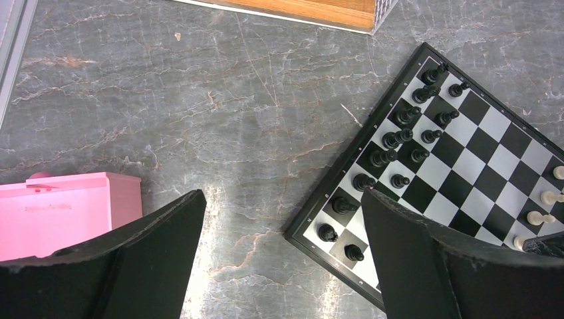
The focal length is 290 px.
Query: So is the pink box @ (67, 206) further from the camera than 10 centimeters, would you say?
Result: Yes
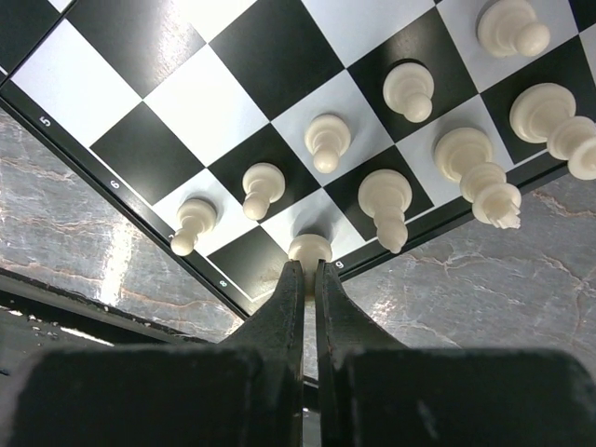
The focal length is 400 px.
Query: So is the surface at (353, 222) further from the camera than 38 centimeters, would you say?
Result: No
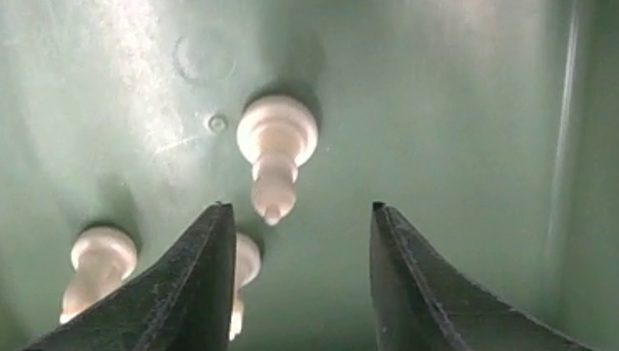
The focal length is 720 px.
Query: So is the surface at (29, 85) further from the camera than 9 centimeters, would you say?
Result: Yes
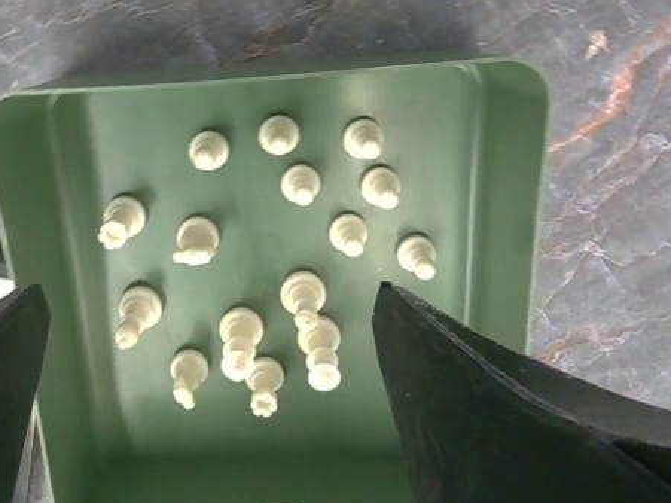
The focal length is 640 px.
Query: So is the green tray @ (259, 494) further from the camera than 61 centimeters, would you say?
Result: No
